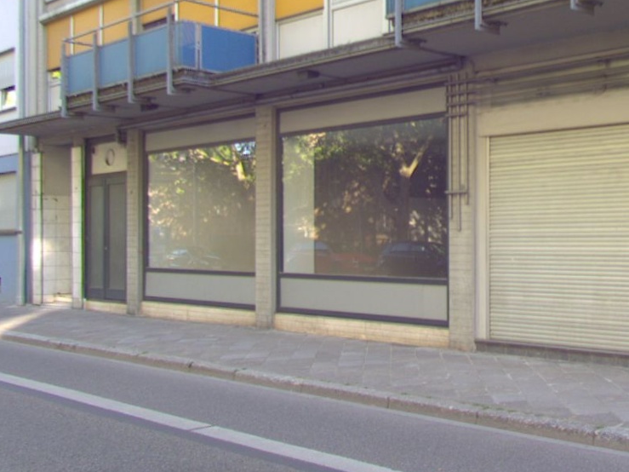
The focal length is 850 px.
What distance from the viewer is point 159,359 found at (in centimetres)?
1135

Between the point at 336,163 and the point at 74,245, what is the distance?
583 centimetres

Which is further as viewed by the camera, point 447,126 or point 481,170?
point 447,126

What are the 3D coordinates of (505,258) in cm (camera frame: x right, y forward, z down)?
(231, 1002, 27)

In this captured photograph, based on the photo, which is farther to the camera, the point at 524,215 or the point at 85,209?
the point at 85,209

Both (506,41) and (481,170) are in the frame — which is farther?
(481,170)

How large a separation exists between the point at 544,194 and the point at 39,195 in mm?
13051

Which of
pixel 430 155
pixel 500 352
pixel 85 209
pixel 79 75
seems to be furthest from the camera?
pixel 430 155

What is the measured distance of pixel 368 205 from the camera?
20211 millimetres

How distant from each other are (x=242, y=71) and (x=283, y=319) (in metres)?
3.67

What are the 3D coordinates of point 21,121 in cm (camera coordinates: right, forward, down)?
(-626, 1950, -243)

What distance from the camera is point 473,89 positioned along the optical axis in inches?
399

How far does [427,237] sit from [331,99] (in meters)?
9.76

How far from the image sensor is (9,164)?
20723 mm

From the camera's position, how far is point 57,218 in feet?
64.5

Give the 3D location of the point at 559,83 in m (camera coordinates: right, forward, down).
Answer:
(2.79, 9.36, -1.68)

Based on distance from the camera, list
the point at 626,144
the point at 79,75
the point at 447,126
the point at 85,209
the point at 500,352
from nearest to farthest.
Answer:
the point at 626,144 < the point at 500,352 < the point at 447,126 < the point at 79,75 < the point at 85,209

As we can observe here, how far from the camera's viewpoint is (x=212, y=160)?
17.3 metres

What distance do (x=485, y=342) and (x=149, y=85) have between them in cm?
659

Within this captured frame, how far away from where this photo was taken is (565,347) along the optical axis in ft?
30.7

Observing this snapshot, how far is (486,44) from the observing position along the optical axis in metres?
9.57

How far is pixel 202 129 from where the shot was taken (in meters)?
14.9

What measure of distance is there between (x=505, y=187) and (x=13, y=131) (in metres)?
11.8
